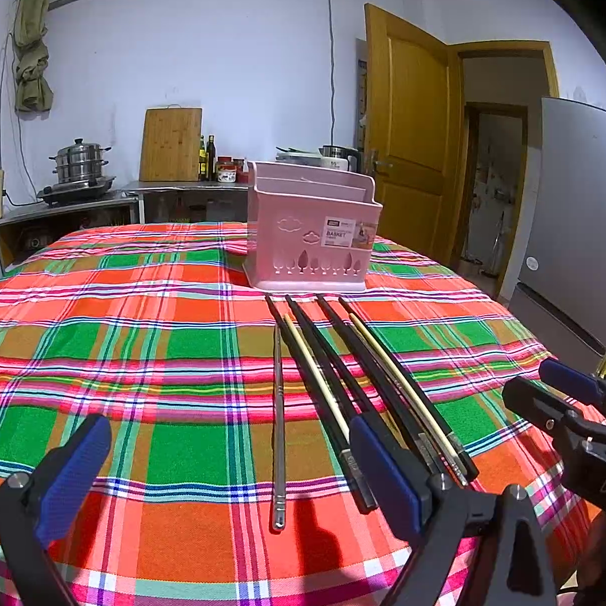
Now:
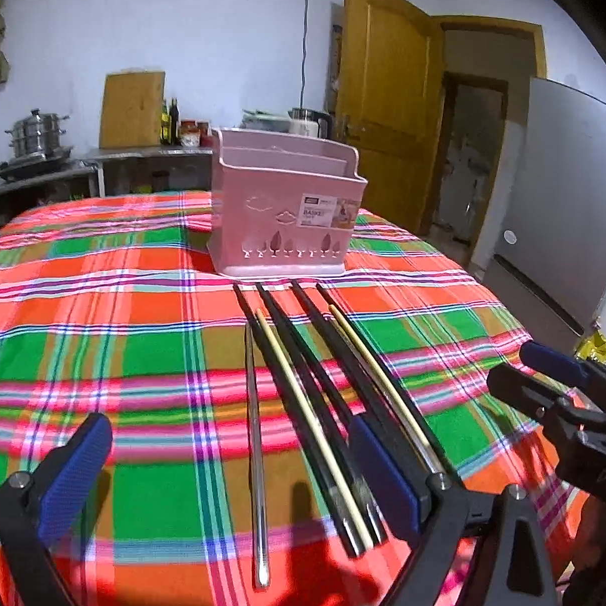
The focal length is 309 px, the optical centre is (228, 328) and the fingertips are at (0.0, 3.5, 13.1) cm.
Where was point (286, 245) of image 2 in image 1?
[312, 264]
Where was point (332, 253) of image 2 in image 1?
[353, 272]
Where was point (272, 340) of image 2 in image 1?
[297, 338]
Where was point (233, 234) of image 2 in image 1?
[265, 252]
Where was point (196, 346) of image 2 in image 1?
[231, 339]
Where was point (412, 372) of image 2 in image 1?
[423, 368]
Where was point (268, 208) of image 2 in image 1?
[296, 230]
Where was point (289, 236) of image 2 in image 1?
[315, 255]
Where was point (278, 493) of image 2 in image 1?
[298, 451]
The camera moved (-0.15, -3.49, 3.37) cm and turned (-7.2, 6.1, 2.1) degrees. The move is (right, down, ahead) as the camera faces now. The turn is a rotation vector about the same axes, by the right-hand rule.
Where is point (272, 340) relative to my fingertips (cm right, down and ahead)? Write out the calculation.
Same point in image 1: (297, 338)
Lens distortion: small
Corrected for the turn = (297, 338) rotated by (7.2, -6.1, -2.1) degrees = (263, 297)
Shift in y = 297 - 340 = -43 px
Pixels from centre = 297 - 328 = -31 px
Depth = (focal length * move down - pixels from centre * move ahead) / shift = (309 * (-3.49) - (-31) * 3.37) / (-43) = (-1078.41 - (-104.47)) / (-43) = -973.94 / (-43) = 22.6 cm
Right of the camera = (x - centre x) * depth / focal length = (272 - 228) * 22.6 / 309 = 3.2 cm
Down from the camera = (y - centre y) * depth / focal length = (340 - 328) * 22.6 / 309 = 0.9 cm
From the fingertips = (right, down, depth) - fingertips = (3.2, 0.9, 22.6) - (0.0, 3.5, 13.1) = (3.2, -2.6, 9.5) cm
If I closed now, would that point be between the fingertips? no
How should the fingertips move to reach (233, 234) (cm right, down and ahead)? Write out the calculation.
Same point in image 1: (265, 252)
Lens distortion: small
Corrected for the turn = (265, 252) rotated by (7.2, -6.1, -2.1) degrees = (229, 209)
Shift in y = 209 - 234 = -25 px
Pixels from centre = 209 - 328 = -119 px
Depth = (focal length * move down - pixels from centre * move ahead) / shift = (309 * (-3.49) - (-119) * 3.37) / (-25) = (-1078.41 - (-401.03)) / (-25) = -677.38 / (-25) = 27.1 cm
Right of the camera ≈ 0.5 cm
Down from the camera ≈ -8.6 cm
From the fingertips = (right, down, depth) - fingertips = (0.5, -8.6, 27.1) - (0.0, 3.5, 13.1) = (0.5, -12.1, 14.0) cm
If I closed now, would that point be between the fingertips? no
